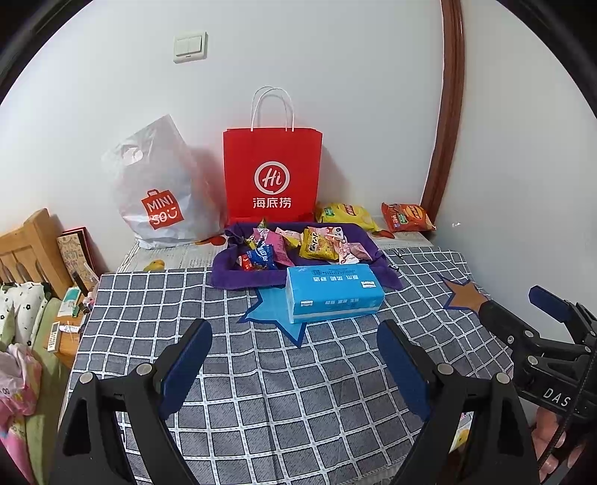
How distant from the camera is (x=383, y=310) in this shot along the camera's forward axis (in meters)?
0.40

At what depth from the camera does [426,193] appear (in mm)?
727

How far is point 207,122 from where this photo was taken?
0.49 metres

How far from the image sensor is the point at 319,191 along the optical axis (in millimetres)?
678

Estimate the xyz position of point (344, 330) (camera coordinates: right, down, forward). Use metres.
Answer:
(0.082, 0.117, 0.360)

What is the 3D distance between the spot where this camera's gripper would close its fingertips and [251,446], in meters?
0.20

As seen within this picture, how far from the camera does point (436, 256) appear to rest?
0.56m

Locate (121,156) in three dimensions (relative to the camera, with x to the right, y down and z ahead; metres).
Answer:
(-0.366, -0.218, 0.349)

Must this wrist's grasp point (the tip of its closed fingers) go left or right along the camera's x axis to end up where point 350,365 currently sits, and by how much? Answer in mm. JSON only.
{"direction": "right", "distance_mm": 80}

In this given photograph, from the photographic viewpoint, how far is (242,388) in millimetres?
260

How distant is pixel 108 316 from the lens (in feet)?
1.05

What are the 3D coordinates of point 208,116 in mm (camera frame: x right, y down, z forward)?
(-222, -368, 482)

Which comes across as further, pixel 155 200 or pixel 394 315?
pixel 155 200

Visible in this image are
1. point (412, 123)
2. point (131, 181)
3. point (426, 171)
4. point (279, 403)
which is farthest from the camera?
point (426, 171)

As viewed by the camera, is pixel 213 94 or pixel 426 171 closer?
pixel 213 94

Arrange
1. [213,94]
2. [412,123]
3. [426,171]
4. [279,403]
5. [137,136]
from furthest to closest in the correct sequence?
1. [426,171]
2. [412,123]
3. [213,94]
4. [137,136]
5. [279,403]

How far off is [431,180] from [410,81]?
363 millimetres

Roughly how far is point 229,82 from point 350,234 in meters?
0.52

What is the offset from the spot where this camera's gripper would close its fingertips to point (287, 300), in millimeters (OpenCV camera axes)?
(-12, 38, 268)

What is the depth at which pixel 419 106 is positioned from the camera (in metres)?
0.54

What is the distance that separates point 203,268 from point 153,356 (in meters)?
0.22

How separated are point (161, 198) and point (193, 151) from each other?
17.4 centimetres

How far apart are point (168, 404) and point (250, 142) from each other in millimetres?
514

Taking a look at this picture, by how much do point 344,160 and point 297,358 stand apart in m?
0.56

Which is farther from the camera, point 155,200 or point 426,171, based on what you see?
point 426,171

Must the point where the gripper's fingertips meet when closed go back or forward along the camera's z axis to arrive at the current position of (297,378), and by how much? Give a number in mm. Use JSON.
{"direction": "forward", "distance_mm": 152}

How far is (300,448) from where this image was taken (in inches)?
7.99
